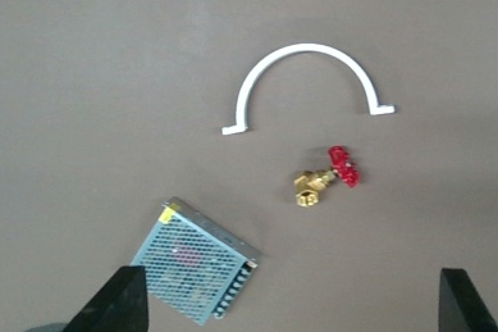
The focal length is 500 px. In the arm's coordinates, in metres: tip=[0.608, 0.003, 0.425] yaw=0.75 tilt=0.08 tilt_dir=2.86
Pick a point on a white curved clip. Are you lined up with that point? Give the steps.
White curved clip: at (304, 48)
Going straight down, the gripper lands at: (330, 156)
Gap right in the image ≈ -0.028 m
Gap up in the image ≈ 0.123 m
Image right, in the arm's axes = (cos(yaw), sin(yaw)) = (cos(0.75), sin(0.75)) = (0.732, 0.682)
Image up, in the arm's axes = (-sin(yaw), cos(yaw)) = (-0.682, 0.732)
Move = gap right * image right + gap up * image up = -0.028 * (0.732, 0.682) + 0.123 * (-0.682, 0.732) = (-0.104, 0.071) m
Goal = tip + move = (0.608, 0.003) + (-0.104, 0.071) = (0.504, 0.074) m
Length of the move = sqrt((-0.104)^2 + 0.071^2) = 0.126 m
Lined up (within 0.02 m)? 0.126 >= 0.02, so no
